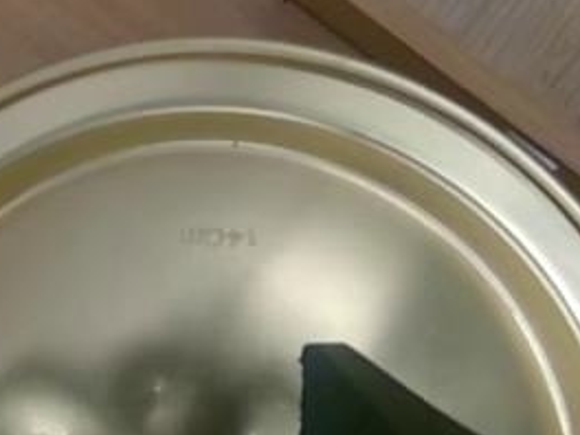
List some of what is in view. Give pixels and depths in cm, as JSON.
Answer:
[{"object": "pot", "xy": [319, 150], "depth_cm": 15.8}]

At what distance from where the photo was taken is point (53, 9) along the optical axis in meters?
0.222

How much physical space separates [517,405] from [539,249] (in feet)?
0.093

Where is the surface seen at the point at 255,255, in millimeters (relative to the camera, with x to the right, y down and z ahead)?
(-7, 7, 156)

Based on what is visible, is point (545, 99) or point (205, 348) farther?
point (545, 99)

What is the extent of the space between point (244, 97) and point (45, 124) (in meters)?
0.036

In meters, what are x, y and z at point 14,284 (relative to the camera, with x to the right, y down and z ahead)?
(-0.050, 0.012, 0.152)

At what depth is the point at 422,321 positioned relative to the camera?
15.9cm

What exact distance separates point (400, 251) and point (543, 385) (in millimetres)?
35

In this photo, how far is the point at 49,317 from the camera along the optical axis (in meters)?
0.152

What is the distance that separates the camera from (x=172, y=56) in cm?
15.1

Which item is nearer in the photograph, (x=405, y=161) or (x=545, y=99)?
(x=405, y=161)

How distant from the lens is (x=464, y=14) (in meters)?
0.225

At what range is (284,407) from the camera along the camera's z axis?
153 mm

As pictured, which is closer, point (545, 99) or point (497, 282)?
point (497, 282)

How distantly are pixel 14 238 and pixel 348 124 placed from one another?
0.211 feet

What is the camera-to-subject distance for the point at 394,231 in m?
0.159

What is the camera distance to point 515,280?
0.160 meters
